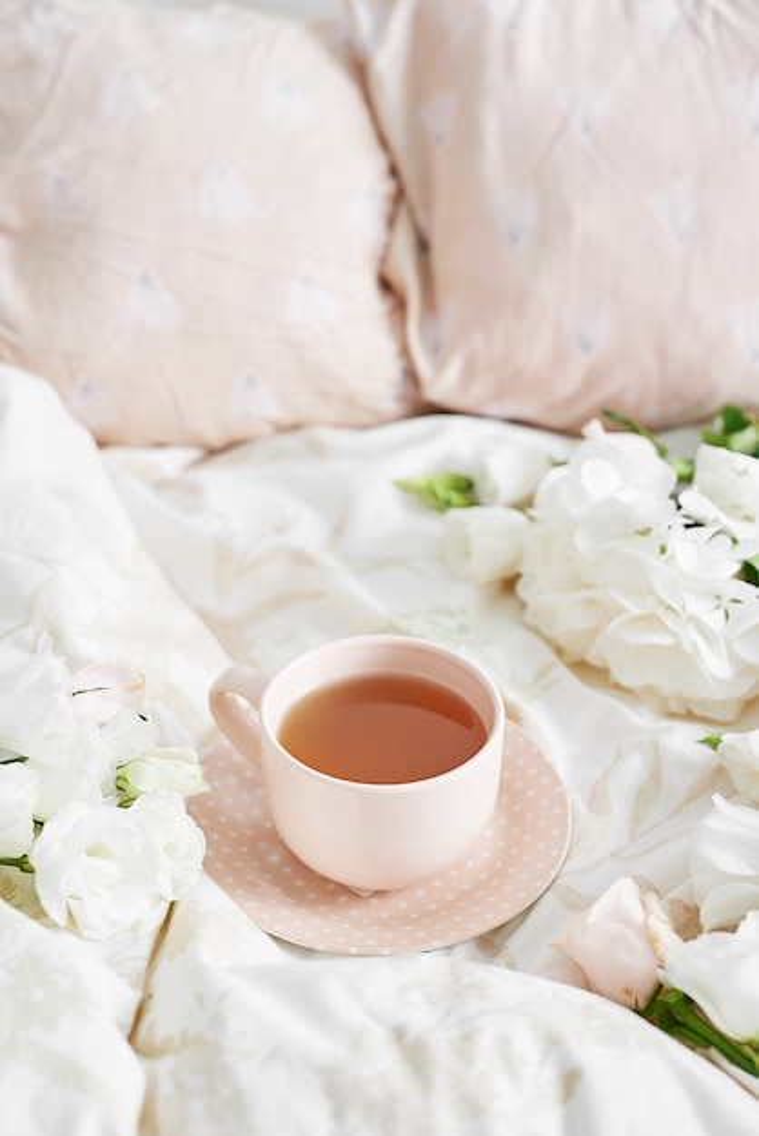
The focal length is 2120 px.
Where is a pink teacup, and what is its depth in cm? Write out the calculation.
Pixel: (373, 755)
Opposite edges: (213, 686), (492, 806)
Span in the image = √((492 − 213)² + (806 − 686)²) = 304 px
True span ≈ 12.1 cm
Depth = focal length × true span ÷ span in the image = 2120 × 12.1 ÷ 304 = 84.4 cm
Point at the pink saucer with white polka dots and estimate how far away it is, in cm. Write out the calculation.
Pixel: (387, 913)
Opposite edges: (206, 866), (561, 859)
Span in the image = √((561 − 206)² + (866 − 859)²) = 355 px
True span ≈ 14.3 cm
Depth = focal length × true span ÷ span in the image = 2120 × 14.3 ÷ 355 = 85.4 cm
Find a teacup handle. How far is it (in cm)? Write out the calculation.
Pixel: (236, 712)
Opposite edges: (233, 666), (255, 764)
Span in the image = √((255 − 233)² + (764 − 666)²) = 100 px
True span ≈ 4.1 cm
Depth = focal length × true span ÷ span in the image = 2120 × 4.1 ÷ 100 = 86.9 cm
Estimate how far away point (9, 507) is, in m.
0.947
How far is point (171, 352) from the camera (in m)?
1.090
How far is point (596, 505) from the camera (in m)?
0.947
